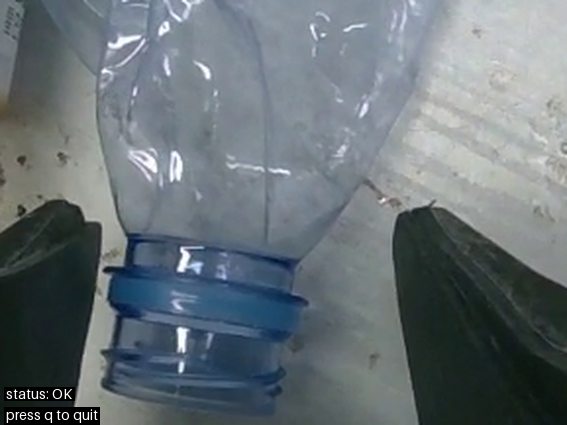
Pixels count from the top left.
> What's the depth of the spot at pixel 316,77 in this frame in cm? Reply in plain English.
13.9 cm.
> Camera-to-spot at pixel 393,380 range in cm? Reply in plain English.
Approximately 15.5 cm.
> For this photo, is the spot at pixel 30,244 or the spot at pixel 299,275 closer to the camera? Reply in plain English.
The closer one is the spot at pixel 30,244.
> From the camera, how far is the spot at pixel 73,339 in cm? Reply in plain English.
The camera is 13.6 cm from the spot at pixel 73,339.
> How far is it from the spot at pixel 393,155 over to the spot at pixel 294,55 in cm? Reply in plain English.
The distance is about 3.1 cm.
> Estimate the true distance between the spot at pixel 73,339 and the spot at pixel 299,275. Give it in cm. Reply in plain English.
About 4.4 cm.
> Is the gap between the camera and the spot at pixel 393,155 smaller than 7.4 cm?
no
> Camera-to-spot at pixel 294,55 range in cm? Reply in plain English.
Around 13.6 cm.
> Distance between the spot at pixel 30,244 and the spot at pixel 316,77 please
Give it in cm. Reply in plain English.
That's roughly 5.3 cm.
